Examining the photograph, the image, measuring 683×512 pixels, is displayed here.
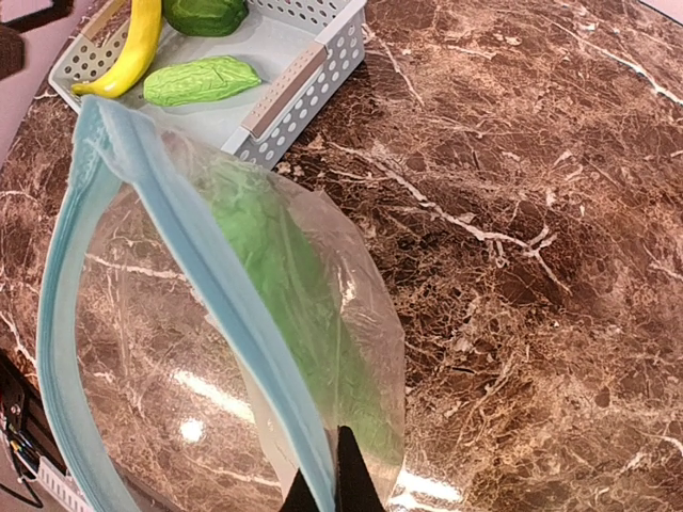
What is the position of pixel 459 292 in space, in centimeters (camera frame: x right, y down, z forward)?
(9.5, 2.7, 25.9)

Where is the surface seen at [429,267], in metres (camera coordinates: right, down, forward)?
(0.073, 0.008, 0.266)

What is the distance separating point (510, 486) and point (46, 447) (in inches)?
19.52

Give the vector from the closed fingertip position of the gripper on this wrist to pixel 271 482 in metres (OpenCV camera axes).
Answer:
(-0.050, 0.134, 0.166)

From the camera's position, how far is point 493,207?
264 mm

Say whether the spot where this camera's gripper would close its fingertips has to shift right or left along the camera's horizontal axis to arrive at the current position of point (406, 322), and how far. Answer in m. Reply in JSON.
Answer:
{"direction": "right", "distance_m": 0.054}

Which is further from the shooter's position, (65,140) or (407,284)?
(65,140)

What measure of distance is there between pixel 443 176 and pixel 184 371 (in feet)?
0.889

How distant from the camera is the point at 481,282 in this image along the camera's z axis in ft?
0.843

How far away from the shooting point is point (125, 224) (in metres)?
0.322

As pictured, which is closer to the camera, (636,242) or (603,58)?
(636,242)

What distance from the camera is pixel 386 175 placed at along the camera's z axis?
284mm

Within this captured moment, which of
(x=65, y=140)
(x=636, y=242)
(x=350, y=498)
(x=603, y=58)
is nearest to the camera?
(x=350, y=498)

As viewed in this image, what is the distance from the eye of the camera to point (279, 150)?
284mm

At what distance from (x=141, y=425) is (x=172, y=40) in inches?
16.61

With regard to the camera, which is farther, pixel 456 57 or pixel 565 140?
pixel 456 57

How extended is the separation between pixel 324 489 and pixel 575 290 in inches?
10.32

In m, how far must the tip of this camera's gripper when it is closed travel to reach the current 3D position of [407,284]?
0.185

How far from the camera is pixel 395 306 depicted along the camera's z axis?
0.266 meters

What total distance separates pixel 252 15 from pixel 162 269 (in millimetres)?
287

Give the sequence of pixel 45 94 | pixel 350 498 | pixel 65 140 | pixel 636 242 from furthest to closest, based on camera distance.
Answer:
pixel 45 94, pixel 65 140, pixel 636 242, pixel 350 498

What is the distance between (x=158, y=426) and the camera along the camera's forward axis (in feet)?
0.936

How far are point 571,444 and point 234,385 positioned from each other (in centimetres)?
27.9

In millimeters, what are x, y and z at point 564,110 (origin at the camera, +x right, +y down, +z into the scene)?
(208, -131, 264)

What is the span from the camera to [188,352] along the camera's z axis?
0.291m

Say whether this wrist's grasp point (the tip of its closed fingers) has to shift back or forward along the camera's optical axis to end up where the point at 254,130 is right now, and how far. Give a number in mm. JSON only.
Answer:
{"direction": "forward", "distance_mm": 126}

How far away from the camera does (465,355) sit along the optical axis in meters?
0.251
